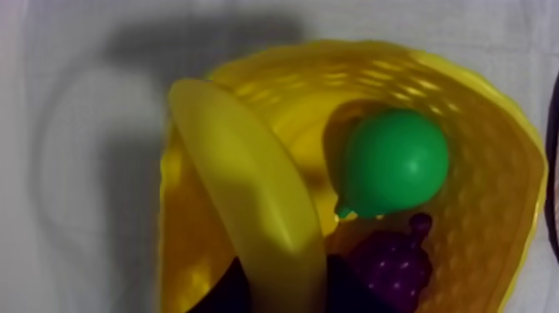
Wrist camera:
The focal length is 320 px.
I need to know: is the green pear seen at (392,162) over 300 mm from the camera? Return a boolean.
false

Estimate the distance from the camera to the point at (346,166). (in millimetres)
209

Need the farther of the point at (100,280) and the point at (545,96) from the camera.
point at (100,280)

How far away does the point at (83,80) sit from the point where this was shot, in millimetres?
256

